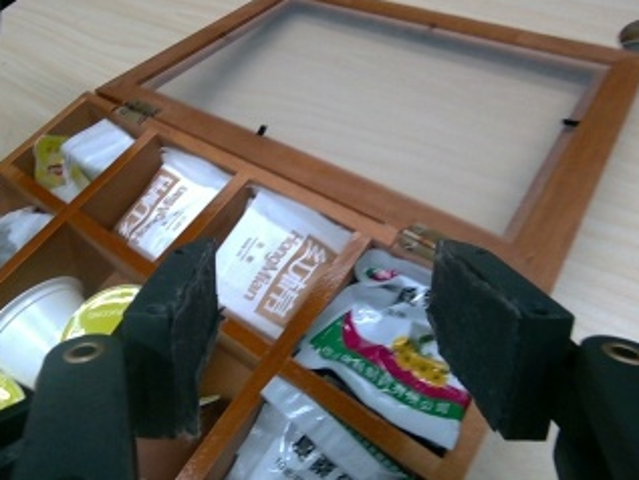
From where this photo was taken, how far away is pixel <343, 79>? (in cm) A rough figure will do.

30 centimetres.

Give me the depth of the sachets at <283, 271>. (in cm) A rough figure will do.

I'd say 18 centimetres.

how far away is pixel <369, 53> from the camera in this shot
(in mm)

It's 314 millimetres away.

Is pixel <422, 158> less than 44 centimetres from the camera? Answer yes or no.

Yes.

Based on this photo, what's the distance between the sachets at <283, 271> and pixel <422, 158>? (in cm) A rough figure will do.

My estimate is 12 centimetres.

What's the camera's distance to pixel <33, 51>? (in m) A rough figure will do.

Estimated at 0.37 metres.

